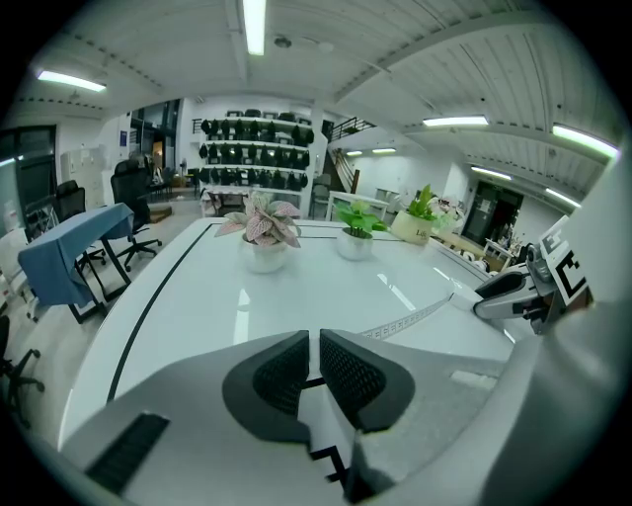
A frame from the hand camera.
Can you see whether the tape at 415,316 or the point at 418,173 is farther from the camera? the point at 418,173
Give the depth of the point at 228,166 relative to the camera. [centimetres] roughly 219.3 centimetres
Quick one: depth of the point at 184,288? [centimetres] roughly 13.7 centimetres
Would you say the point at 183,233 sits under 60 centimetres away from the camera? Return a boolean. true
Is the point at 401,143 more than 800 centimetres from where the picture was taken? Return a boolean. false
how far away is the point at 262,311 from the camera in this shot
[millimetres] roughly 136 millimetres
